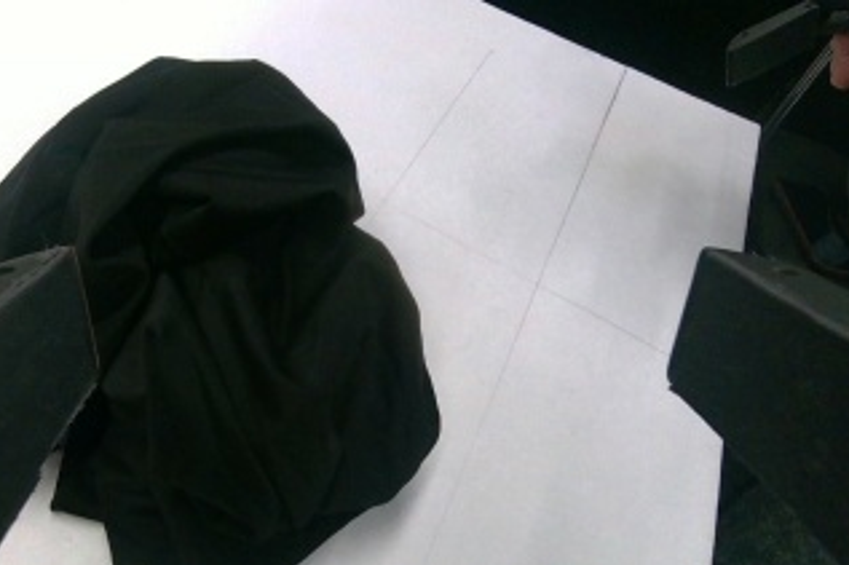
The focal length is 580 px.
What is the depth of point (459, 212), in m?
0.321
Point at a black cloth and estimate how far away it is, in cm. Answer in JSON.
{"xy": [255, 427], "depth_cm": 15.8}
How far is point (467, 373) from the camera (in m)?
0.265
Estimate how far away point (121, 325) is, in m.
0.181
